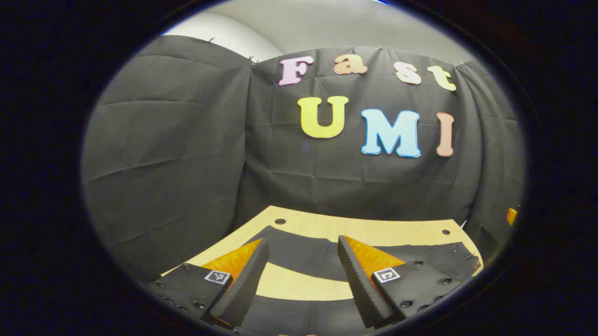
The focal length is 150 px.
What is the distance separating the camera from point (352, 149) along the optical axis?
0.825m

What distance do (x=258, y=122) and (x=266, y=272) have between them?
1.044 metres

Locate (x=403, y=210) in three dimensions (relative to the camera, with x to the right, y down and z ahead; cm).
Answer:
(65.4, 28.3, 73.1)

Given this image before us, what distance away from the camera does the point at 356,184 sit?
83.7 cm

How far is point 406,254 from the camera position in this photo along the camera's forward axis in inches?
14.47

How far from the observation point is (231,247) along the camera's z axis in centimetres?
46.7

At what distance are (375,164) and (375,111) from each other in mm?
361

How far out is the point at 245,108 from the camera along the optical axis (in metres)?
1.031

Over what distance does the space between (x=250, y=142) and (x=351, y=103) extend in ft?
2.552

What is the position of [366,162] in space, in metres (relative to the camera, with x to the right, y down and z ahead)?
(0.393, -0.055, 0.802)

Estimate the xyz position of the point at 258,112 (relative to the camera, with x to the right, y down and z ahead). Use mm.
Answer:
(-299, -492, 1016)

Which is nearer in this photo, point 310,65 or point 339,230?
point 339,230

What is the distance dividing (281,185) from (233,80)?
97.5cm

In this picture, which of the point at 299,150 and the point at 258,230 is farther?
the point at 299,150

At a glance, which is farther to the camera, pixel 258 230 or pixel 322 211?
pixel 322 211

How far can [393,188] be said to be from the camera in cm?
74.9

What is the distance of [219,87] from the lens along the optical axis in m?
0.767

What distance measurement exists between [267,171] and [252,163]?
162 mm

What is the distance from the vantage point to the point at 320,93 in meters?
0.845

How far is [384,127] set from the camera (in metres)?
0.729

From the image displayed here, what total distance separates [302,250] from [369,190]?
0.564 meters
